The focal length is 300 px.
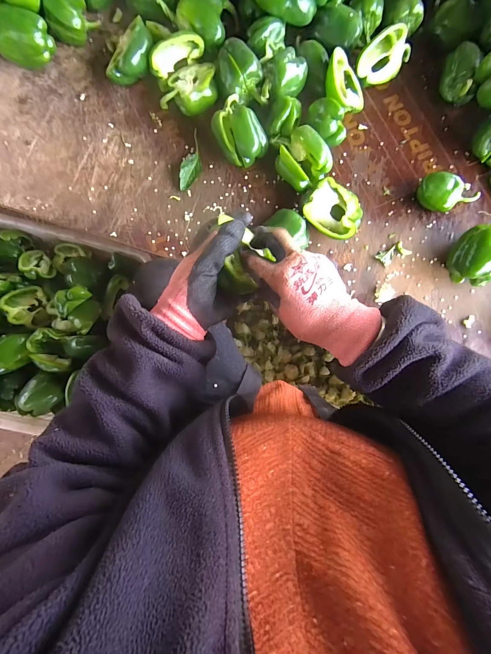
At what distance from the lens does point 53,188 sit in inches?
19.21

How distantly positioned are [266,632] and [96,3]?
2.748 feet

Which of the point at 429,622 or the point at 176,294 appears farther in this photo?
the point at 176,294

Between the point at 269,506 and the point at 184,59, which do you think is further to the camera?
the point at 184,59

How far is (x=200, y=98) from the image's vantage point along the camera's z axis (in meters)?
0.48

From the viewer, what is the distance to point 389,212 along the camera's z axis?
0.52m

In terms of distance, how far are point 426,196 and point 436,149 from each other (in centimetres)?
13.4

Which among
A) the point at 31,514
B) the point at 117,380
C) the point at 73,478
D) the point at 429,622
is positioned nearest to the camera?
the point at 429,622

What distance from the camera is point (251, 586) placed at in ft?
0.60

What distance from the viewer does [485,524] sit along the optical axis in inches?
6.69

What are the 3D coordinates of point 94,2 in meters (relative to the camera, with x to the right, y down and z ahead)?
(-0.255, -0.550, 0.508)

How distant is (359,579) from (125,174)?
1.909ft

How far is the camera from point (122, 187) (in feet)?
1.64

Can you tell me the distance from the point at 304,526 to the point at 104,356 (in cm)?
22.6

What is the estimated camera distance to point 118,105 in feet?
1.68

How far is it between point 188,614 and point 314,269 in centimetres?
25.8

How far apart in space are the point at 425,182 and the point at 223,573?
1.907 ft

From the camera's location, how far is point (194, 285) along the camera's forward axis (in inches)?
11.73

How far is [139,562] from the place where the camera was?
167mm

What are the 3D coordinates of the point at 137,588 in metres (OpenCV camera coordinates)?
(-0.057, 0.138, 0.158)

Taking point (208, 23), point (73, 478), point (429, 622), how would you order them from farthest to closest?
point (208, 23) > point (73, 478) > point (429, 622)

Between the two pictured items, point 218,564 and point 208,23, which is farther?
point 208,23

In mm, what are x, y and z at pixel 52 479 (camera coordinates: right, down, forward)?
(-147, 116, 228)
